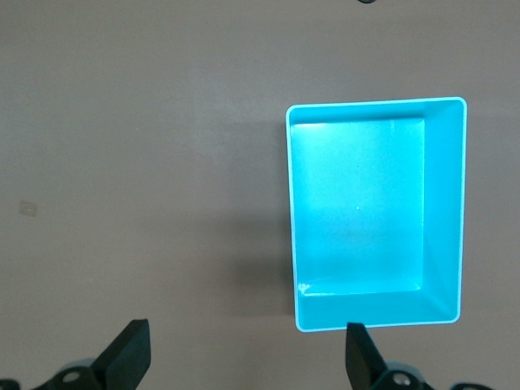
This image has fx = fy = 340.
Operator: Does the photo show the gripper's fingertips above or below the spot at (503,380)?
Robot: In the photo, the gripper's fingertips are above the spot at (503,380).
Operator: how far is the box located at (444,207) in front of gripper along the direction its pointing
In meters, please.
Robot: Around 0.342 meters to go.
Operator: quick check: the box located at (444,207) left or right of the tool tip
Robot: For the box located at (444,207), it's right.
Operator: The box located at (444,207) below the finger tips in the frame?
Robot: No.
